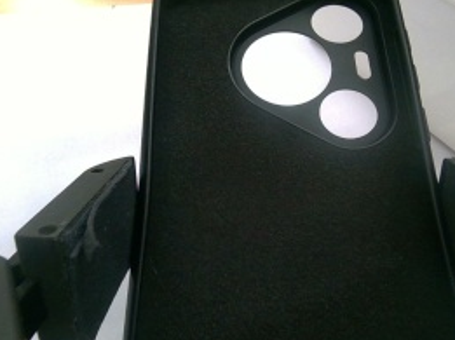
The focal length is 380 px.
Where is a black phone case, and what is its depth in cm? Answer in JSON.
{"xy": [297, 286], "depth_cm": 8.0}
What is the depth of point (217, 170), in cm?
9.0
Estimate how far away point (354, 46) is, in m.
0.110
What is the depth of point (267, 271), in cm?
8.1
